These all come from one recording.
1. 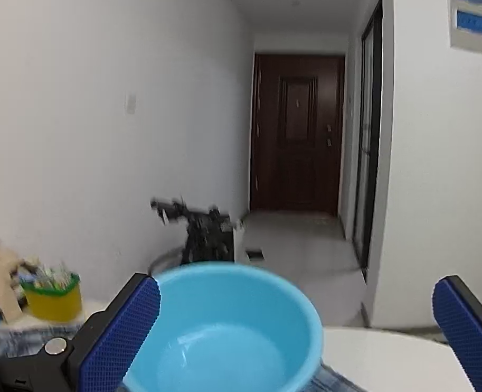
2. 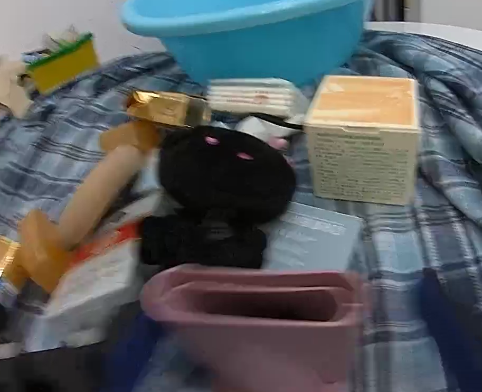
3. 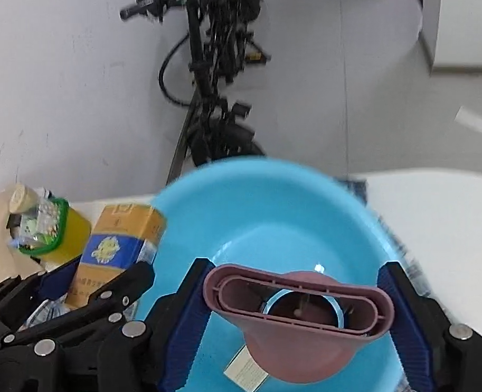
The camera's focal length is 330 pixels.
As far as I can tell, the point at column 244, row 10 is 1.85 m from the camera.
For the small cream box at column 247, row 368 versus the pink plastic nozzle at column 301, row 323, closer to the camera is the pink plastic nozzle.
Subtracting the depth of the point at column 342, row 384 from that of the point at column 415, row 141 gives 0.93 m.
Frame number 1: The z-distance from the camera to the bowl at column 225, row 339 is 0.54 m.
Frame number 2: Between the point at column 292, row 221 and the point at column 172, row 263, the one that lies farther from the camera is the point at column 292, row 221.
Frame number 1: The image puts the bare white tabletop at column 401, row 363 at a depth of 0.49 m.
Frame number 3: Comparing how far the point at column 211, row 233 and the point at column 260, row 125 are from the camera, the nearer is the point at column 211, row 233.
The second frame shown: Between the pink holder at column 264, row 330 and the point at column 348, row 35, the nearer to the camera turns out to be the pink holder at column 264, row 330.
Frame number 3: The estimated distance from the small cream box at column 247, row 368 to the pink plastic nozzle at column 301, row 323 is 0.28 m.
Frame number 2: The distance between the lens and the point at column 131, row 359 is 0.08 m.
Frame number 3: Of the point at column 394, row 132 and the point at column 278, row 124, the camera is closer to the point at column 394, row 132.
